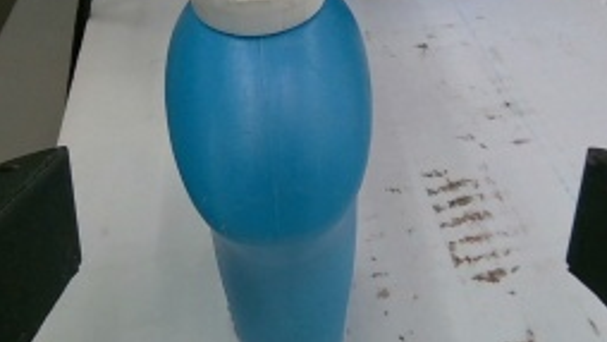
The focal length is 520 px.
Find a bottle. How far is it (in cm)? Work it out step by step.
Pixel: (266, 58)
Edges: (170, 133), (369, 133)
Size in the image = 369 - 170 = 199 px
Actual size: about 4.7 cm
Distance = focal length * actual size / size in the image = 520 * 4.7 / 199 = 12.3 cm
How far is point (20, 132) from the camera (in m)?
1.266
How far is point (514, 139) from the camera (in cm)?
31.3
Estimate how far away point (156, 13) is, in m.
0.432
